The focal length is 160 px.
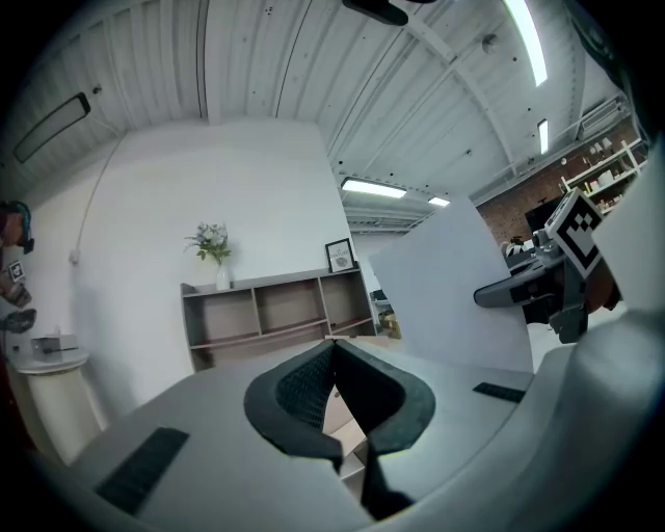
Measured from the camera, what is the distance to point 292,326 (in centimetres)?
72.9

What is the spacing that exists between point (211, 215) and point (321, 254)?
28.10 inches

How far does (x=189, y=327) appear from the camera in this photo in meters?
0.513

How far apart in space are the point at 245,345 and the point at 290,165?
4.121 ft

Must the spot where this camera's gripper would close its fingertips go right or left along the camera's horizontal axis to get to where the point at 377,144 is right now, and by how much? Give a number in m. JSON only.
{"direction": "right", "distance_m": 0.660}

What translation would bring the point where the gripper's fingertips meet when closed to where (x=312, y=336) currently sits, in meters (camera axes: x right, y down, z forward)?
(-0.115, 0.333, 0.698)

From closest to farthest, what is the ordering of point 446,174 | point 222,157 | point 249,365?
point 249,365 < point 222,157 < point 446,174

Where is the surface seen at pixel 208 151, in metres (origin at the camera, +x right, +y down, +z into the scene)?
(-0.931, -0.858, 0.850)

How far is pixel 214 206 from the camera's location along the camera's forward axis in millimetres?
794

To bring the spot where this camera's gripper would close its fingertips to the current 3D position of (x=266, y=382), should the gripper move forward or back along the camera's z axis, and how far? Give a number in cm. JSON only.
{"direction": "back", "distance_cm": 5.4}

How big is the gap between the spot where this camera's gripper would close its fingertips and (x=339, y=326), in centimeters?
75.8

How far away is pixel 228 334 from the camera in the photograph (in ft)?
2.165

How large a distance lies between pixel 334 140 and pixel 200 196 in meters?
1.769

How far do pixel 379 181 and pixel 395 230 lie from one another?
2.674 meters

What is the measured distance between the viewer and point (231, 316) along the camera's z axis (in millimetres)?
691

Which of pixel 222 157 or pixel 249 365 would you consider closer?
pixel 249 365

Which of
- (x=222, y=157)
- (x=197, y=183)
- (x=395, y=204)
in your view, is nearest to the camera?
(x=197, y=183)

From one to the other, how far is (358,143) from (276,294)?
2.239 m

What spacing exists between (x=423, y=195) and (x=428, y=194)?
29.8 cm

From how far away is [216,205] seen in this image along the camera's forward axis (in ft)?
2.625

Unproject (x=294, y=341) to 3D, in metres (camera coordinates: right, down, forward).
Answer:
(-0.196, 0.401, 0.766)

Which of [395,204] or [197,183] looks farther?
[395,204]

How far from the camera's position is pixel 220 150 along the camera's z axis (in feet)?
2.930

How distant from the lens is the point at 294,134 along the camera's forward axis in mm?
1237

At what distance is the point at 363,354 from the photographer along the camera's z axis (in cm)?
8.3

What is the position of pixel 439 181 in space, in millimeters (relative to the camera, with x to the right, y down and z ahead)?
(2573, -2015, 3112)

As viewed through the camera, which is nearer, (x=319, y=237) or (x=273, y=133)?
(x=319, y=237)
